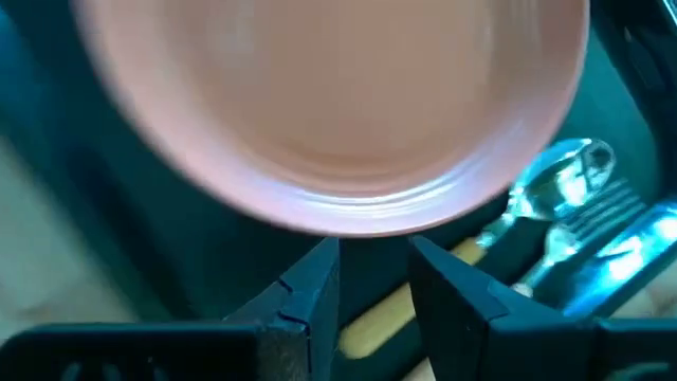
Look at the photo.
From the viewpoint of this photo, the point at (196, 223) is 184 mm away.
In this image, the point at (534, 195) is behind the point at (219, 126) by roughly 47 mm.
Of the two, the point at (535, 192) and the point at (52, 319), the one nearest the camera is the point at (52, 319).
Looking at the point at (43, 241) and the point at (306, 271), the one further back is the point at (43, 241).
